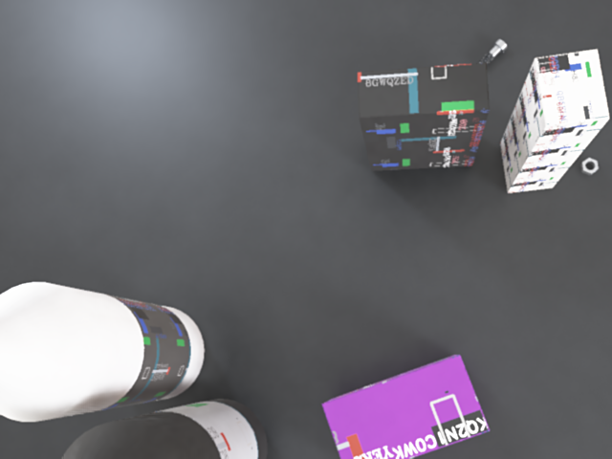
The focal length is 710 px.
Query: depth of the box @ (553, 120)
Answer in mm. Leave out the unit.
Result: 468
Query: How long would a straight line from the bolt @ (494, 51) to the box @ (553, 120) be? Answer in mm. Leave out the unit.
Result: 229
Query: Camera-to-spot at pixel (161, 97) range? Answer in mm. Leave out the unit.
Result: 729
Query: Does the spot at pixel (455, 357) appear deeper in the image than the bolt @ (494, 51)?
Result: no
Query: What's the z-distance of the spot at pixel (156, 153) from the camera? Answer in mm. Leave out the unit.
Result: 719
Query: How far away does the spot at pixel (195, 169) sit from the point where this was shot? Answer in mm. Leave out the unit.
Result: 710
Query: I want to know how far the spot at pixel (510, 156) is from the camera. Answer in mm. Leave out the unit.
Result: 623
